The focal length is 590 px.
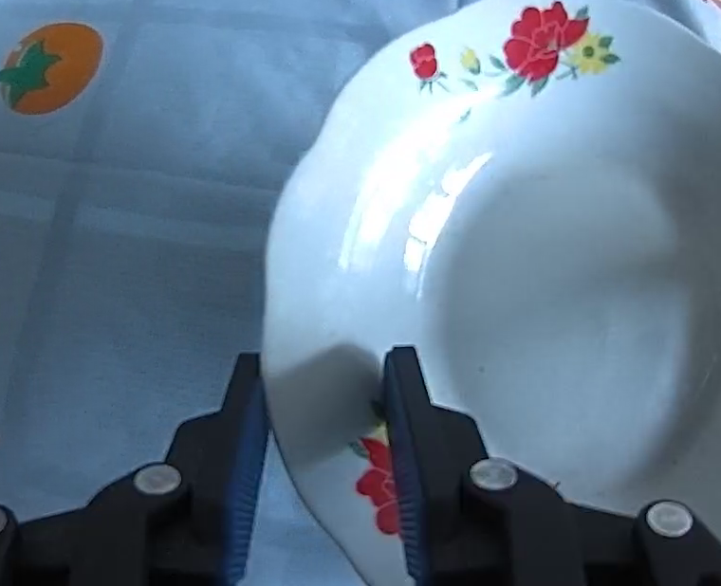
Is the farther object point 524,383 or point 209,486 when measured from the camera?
point 524,383

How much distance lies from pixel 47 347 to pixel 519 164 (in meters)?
0.18

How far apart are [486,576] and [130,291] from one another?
0.17 meters

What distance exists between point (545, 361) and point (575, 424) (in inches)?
0.75

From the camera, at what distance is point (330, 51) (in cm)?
23.5

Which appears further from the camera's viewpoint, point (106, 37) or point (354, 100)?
point (106, 37)

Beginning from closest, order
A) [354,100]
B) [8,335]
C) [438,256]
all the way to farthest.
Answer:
1. [354,100]
2. [438,256]
3. [8,335]

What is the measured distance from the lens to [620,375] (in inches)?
5.80

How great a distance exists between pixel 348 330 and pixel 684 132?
11.7 centimetres

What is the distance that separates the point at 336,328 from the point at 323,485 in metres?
0.03

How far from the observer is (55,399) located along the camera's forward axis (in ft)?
0.63

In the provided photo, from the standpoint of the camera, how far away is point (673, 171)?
15.4 cm

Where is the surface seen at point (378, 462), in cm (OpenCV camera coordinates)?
(0.4, 3.6, 12.0)

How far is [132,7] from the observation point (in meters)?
0.23

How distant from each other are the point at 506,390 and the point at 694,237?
76 millimetres

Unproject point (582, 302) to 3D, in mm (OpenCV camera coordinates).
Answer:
(60, 4, 150)

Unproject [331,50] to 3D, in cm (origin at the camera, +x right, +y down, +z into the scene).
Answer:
(-1.2, -10.4, 23.5)

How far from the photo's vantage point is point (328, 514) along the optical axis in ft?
0.36

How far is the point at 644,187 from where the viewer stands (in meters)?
0.16

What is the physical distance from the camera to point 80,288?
0.667ft

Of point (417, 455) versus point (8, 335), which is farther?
point (8, 335)

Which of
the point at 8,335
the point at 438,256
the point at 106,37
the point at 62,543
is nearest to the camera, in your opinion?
the point at 62,543

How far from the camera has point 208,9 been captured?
0.24 meters
